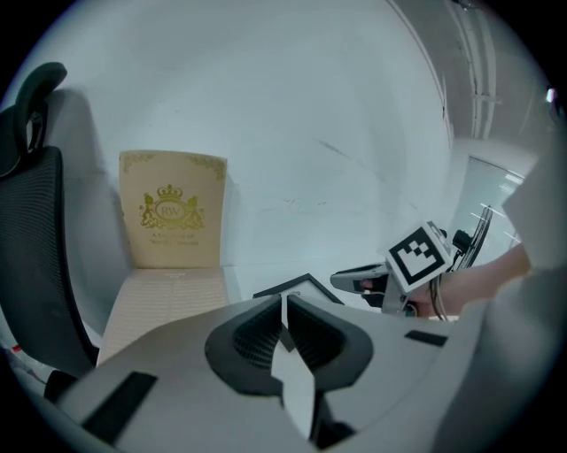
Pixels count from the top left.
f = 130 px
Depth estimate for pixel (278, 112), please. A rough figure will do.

0.20 meters.

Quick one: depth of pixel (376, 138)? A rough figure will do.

0.31 meters.

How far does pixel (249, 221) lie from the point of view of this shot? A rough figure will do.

0.27 meters.

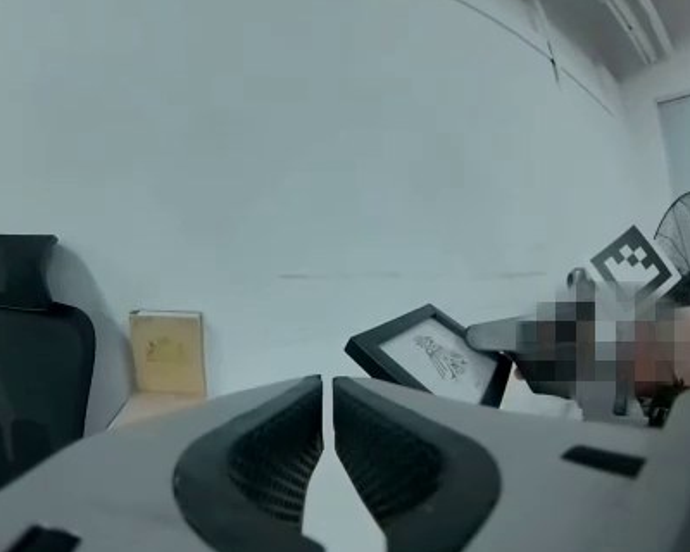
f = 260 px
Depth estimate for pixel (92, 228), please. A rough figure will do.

0.44 meters.

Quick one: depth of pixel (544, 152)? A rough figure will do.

0.89 meters.

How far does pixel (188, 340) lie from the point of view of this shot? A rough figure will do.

0.51 meters.

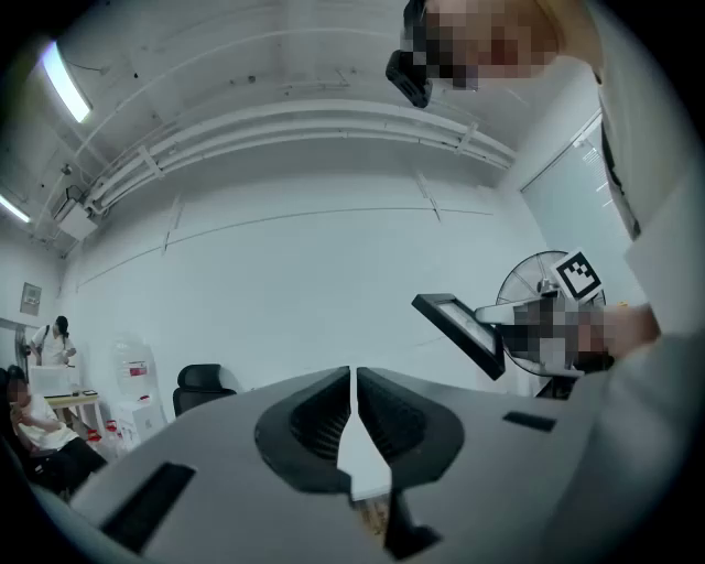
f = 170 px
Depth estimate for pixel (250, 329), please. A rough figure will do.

0.94 meters.

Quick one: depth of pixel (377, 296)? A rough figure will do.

1.10 meters.

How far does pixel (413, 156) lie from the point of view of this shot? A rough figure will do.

1.68 meters.

